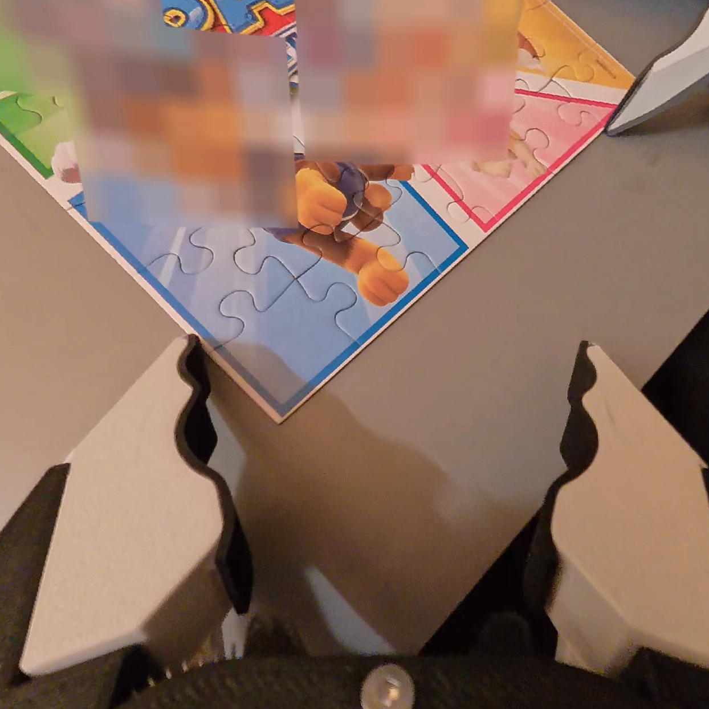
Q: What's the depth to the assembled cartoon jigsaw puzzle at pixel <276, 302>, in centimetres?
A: 16.0 centimeters.
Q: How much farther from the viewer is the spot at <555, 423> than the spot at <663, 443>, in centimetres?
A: 7.2 centimeters.
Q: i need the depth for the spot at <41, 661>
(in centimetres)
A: 5.8 centimeters.
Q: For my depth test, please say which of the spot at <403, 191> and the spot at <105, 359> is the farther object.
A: The spot at <403, 191>.
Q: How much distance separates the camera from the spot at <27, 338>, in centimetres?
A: 14.7 centimeters.
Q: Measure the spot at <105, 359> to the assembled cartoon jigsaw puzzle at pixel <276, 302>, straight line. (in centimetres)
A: 5.4 centimeters.
